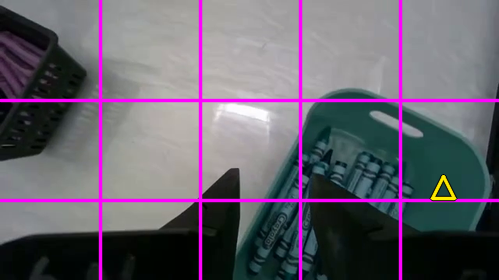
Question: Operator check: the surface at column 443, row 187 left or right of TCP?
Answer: right

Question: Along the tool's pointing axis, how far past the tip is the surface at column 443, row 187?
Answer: 4.3 cm

